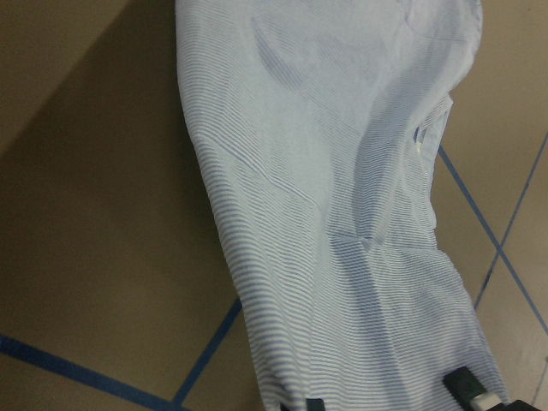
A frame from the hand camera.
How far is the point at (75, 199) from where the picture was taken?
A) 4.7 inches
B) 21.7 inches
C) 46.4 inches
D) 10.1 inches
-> D
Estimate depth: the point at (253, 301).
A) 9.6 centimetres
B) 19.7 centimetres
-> B
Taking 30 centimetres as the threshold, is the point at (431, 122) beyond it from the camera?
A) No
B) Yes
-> B
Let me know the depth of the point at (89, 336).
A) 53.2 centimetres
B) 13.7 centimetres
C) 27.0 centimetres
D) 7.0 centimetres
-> C
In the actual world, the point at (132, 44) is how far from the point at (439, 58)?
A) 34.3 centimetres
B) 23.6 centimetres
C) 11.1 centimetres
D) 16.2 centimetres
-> A
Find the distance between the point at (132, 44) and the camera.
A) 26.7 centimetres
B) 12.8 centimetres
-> A
